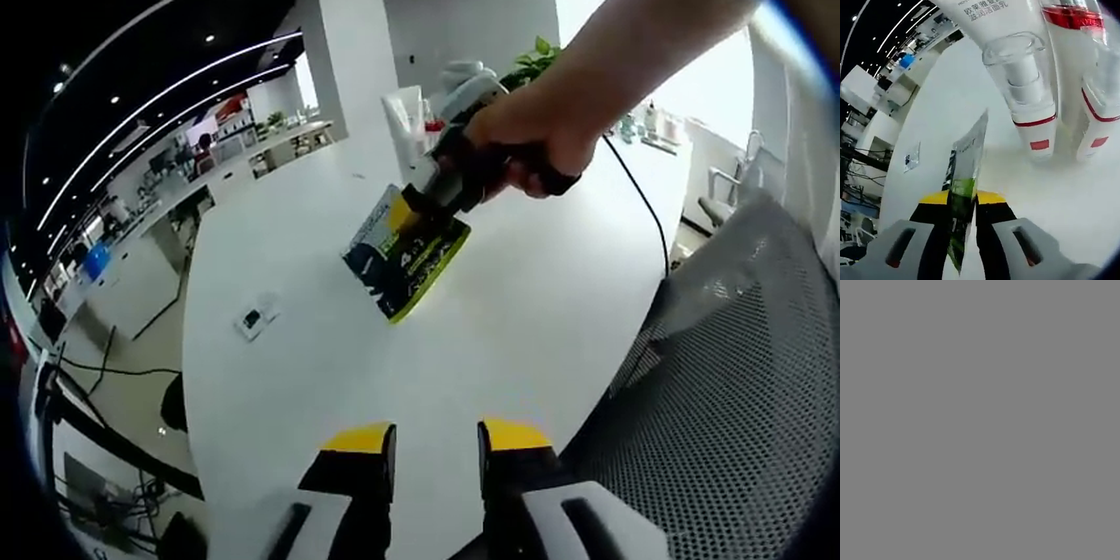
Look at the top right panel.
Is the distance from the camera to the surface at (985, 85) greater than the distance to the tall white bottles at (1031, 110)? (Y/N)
Y
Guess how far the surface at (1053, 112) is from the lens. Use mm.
61 mm
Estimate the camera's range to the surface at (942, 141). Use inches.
9.0 in
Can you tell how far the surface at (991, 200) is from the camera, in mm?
86 mm
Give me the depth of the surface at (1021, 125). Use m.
0.072 m
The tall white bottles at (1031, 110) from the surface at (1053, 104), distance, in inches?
0.5 in
